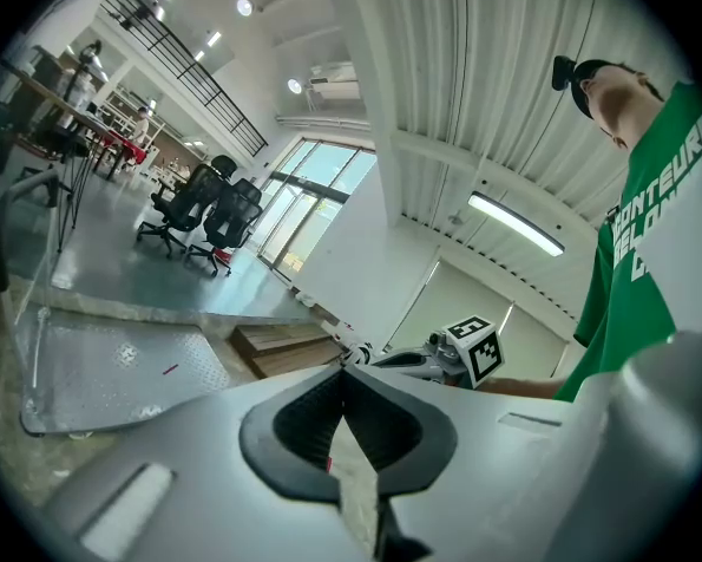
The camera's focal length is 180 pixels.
What is the depth value of pixel 184,302?

Maybe 1.02m.

Please tell me the depth of pixel 321,342 as seen from the camera.

It's roughly 2.72m from the lens.

what depth is pixel 352,279 at

Roughly 3.58m from the viewpoint.

